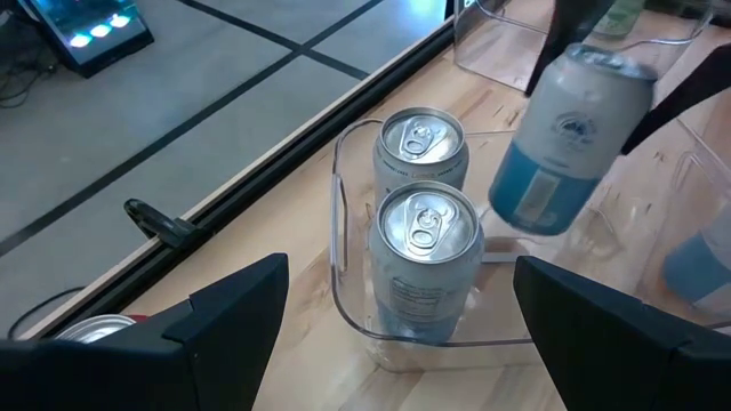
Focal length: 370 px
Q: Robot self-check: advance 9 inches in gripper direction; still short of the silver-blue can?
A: No
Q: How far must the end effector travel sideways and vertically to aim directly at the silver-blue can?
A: In the plane normal to the approach direction, the tool must move to align with the silver-blue can by 3.8 inches to the right and 1.0 inches up.
